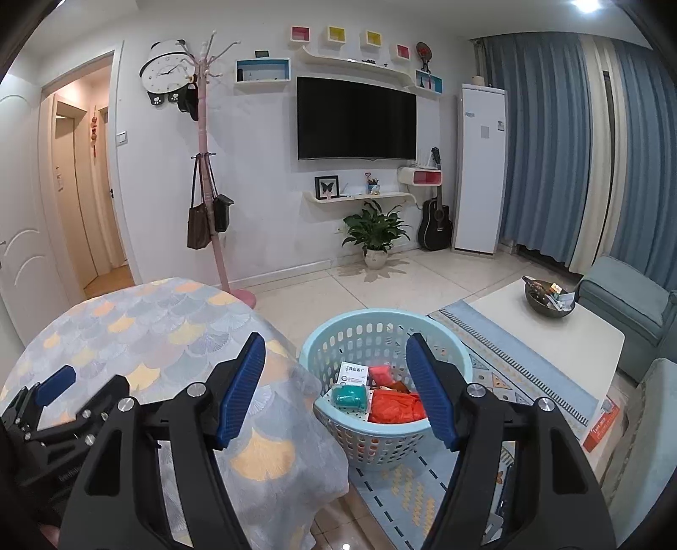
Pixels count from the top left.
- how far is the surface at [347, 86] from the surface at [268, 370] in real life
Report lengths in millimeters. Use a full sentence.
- The straight-line distance between the surface at [268, 370] and the surface at [347, 86] is 1992 millimeters.
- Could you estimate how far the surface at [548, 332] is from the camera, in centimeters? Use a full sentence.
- The surface at [548, 332] is at a depth of 72.6 centimeters.
